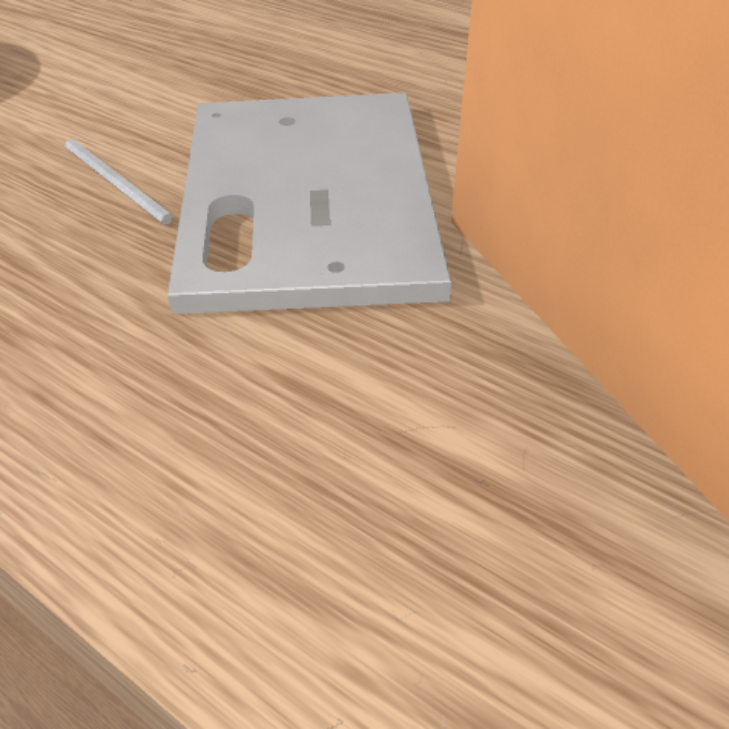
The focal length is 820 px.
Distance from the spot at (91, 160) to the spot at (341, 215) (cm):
11.4cm
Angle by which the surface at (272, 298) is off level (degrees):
89°
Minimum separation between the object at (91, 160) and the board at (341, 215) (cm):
0.4cm
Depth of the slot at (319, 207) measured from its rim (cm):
0.5cm
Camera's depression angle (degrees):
45°
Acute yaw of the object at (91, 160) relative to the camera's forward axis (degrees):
43°
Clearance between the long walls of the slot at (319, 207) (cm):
0.7cm
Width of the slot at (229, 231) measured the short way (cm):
1.7cm
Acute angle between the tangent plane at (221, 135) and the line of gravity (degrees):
90°
